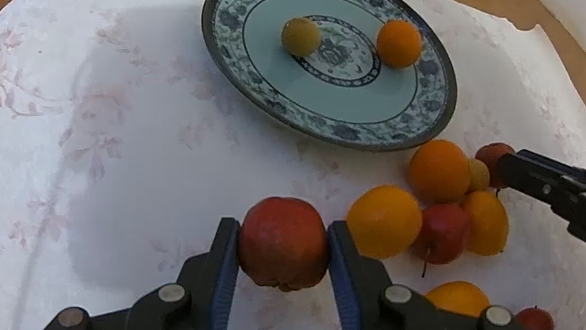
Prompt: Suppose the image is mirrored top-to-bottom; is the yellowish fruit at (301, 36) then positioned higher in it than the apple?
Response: no

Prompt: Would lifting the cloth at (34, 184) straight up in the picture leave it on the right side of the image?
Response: no

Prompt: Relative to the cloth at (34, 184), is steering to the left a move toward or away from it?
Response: toward

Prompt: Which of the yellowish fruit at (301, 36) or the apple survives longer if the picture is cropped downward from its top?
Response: the apple

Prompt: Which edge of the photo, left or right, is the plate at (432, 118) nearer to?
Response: right

